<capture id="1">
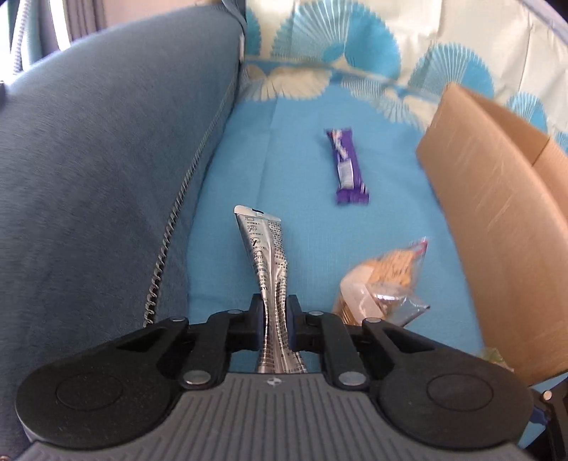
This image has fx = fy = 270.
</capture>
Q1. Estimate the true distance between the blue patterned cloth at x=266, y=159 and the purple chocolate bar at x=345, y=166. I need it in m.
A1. 0.091

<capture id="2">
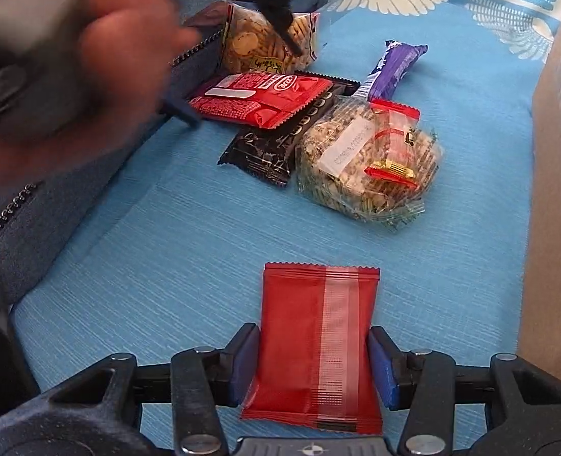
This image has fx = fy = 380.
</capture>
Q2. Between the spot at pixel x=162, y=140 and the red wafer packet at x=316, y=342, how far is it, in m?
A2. 0.206

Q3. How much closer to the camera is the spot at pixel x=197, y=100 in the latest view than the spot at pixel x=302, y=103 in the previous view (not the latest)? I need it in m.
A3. 0.089

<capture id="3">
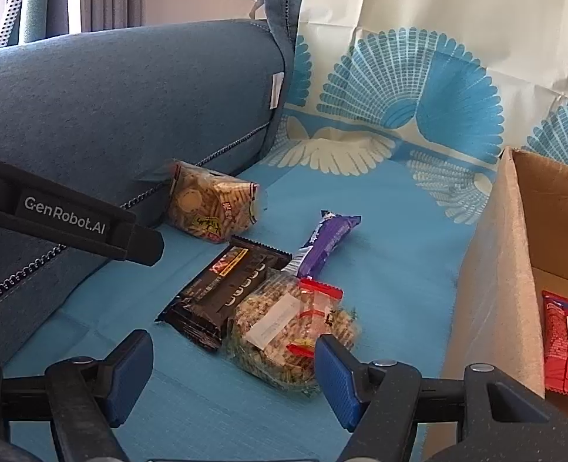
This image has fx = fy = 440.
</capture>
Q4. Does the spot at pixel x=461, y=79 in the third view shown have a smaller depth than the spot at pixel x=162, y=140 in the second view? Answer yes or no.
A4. no

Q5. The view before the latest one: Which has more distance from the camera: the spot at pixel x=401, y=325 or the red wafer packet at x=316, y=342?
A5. spot at pixel x=401, y=325

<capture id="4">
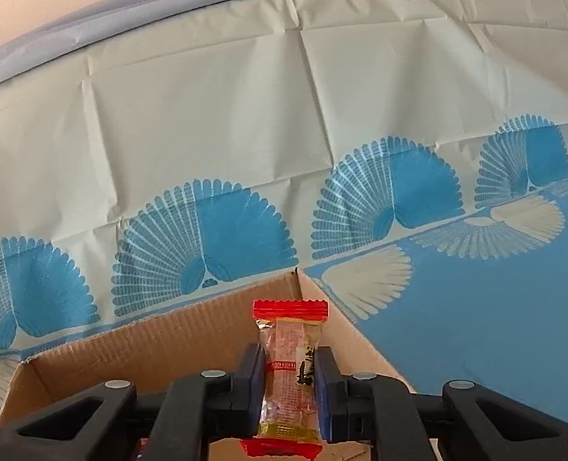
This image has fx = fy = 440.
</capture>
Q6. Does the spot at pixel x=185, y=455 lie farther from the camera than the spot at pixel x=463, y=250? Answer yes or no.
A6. no

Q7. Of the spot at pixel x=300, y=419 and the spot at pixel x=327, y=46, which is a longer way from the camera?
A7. spot at pixel x=327, y=46

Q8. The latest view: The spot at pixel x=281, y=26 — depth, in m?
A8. 0.611

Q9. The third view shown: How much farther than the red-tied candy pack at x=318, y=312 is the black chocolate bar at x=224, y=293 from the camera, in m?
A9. 0.041

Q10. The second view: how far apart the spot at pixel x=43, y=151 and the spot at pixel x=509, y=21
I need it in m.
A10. 0.533

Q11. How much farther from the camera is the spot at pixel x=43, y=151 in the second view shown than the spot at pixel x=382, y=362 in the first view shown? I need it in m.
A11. 0.022

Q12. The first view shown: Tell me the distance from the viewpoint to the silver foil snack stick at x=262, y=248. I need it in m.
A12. 0.147

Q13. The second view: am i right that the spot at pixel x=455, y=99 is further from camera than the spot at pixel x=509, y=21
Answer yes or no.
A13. no

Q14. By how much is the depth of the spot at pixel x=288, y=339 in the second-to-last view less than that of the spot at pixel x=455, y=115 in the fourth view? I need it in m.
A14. 0.409

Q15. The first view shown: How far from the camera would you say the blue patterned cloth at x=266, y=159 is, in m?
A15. 0.295

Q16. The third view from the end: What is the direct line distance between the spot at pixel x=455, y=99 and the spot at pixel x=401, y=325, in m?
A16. 0.209

